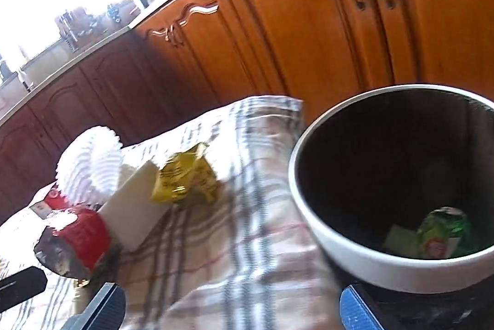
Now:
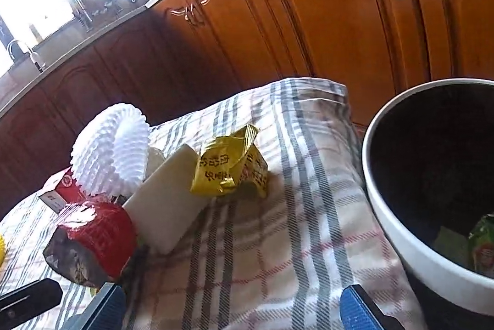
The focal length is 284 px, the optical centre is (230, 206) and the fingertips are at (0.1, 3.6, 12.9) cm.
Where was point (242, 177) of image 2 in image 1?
[191, 185]
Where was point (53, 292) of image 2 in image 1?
[37, 278]
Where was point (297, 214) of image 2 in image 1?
[236, 213]
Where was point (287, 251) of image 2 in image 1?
[226, 243]
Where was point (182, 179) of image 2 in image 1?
[146, 189]
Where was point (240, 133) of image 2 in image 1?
[193, 149]
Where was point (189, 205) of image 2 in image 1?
[153, 211]
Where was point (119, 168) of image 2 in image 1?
[96, 181]
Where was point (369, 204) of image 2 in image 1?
[293, 201]
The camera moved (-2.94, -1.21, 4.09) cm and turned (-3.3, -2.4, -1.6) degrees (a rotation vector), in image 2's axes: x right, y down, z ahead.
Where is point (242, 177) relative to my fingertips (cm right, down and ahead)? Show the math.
In image 1: (191, 185)
Lens distortion: small
Corrected for the turn = (191, 185) rotated by (3.3, 2.4, 1.6) degrees = (204, 168)
Parallax in x = 204 - 242 = -38 px
Pixels from centre = 204 - 230 = -26 px
Depth = (focal length × move right - pixels from centre × move ahead) / parallax = (284 × (-2.94) - (-26) × 4.09) / (-38) = (-834.96 - (-106.34)) / (-38) = -728.62 / (-38) = 19.2 cm
Right of the camera = (x - centre x) × depth / focal length = (242 - 230) × 19.2 / 284 = 0.8 cm
Down from the camera = (y - centre y) × depth / focal length = (177 - 206) × 19.2 / 284 = -2.0 cm
Offset = (right, down, depth) - fingertips = (0.8, -2.0, 19.2) - (0.1, 3.6, 12.9) = (0.7, -5.6, 6.3) cm
Between the fingers? no
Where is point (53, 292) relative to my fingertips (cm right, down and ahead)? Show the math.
In image 1: (37, 278)
Lens distortion: large, but it has little effect on this depth
Corrected for the turn = (37, 278) rotated by (3.3, 2.4, 1.6) degrees = (54, 254)
Parallax in y = 254 - 292 = -38 px
Pixels from centre = 254 - 206 = 48 px
Depth = (focal length × move down - pixels from centre × move ahead) / parallax = (284 × (-1.21) - 48 × 4.09) / (-38) = (-343.64 - 196.32) / (-38) = -539.96 / (-38) = 14.2 cm
Right of the camera ≈ -10.8 cm
Down from the camera ≈ 5.2 cm
Offset = (right, down, depth) - fingertips = (-10.8, 5.2, 14.2) - (0.1, 3.6, 12.9) = (-10.9, 1.6, 1.3) cm
Between the fingers? no
